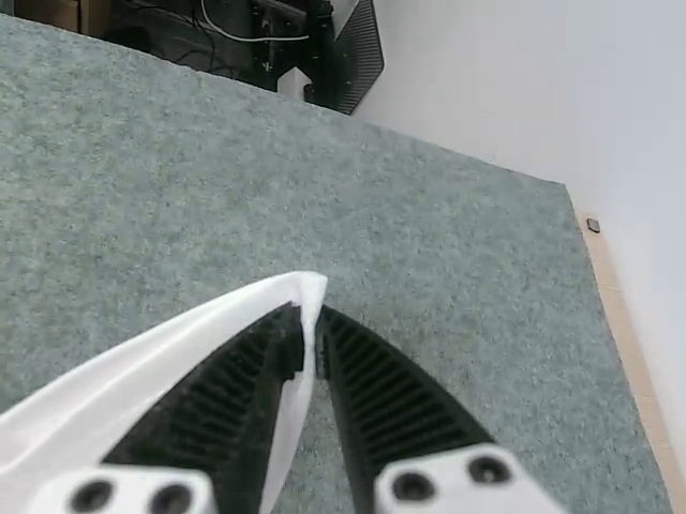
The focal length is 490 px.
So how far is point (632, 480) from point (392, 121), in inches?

About 30.3 inches.

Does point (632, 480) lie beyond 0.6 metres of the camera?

No.

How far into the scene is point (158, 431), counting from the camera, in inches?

About 3.4 inches.

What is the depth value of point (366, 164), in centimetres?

About 39.1 centimetres.

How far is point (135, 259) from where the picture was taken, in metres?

About 0.277 metres.

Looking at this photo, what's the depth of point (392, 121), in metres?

About 0.988 metres.

